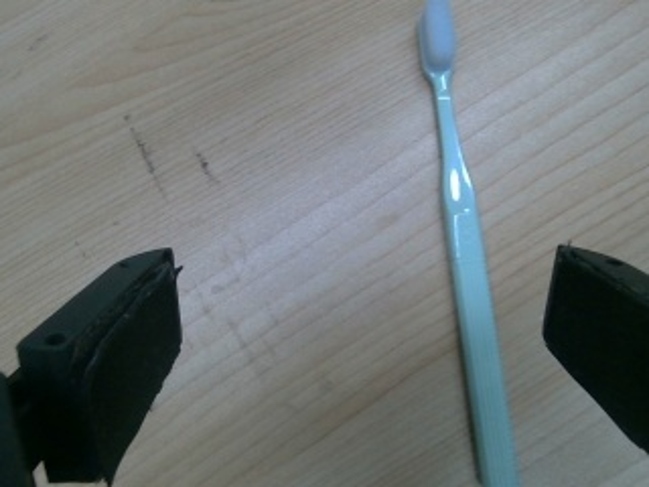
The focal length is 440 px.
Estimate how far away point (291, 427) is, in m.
0.17
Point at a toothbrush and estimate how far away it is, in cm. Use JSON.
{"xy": [437, 43], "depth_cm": 16.9}
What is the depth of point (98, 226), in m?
0.19
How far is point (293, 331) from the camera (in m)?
0.17
